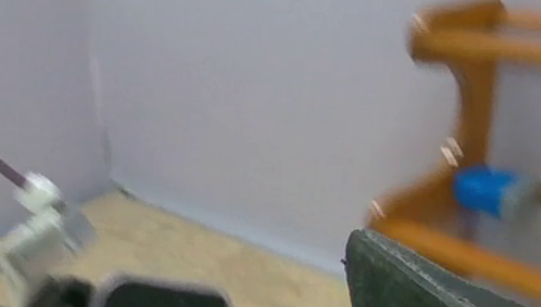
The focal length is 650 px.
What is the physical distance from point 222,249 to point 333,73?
0.851 ft

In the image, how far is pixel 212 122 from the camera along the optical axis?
801 millimetres

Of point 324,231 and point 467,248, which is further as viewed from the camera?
point 324,231

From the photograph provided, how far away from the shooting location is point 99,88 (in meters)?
0.934

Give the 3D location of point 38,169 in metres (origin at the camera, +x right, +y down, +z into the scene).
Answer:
(-0.328, 0.022, 0.877)

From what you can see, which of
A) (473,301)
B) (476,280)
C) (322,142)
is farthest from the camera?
(322,142)

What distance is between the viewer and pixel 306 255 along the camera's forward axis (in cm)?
76.4

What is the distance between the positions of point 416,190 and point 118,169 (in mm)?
562

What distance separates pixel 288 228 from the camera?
0.777m

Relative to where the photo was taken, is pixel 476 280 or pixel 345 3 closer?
pixel 476 280

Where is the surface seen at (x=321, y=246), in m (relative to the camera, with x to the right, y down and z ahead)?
(0.054, 0.106, 0.751)

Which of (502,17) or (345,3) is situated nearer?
(502,17)

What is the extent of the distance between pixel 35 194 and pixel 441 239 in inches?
11.13

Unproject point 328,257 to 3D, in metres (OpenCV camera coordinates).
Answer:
(0.063, 0.118, 0.749)

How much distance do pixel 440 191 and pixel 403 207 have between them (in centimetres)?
4.4

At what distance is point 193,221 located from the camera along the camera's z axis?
0.861m

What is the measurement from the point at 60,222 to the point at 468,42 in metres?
0.296

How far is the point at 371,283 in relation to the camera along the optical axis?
0.448ft

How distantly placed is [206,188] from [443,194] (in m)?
0.379

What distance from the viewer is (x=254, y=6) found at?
70.4 centimetres

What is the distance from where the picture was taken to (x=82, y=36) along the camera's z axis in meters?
0.898

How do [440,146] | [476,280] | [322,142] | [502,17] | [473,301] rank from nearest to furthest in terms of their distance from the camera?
[473,301], [476,280], [502,17], [440,146], [322,142]

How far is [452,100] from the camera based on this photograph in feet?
1.966
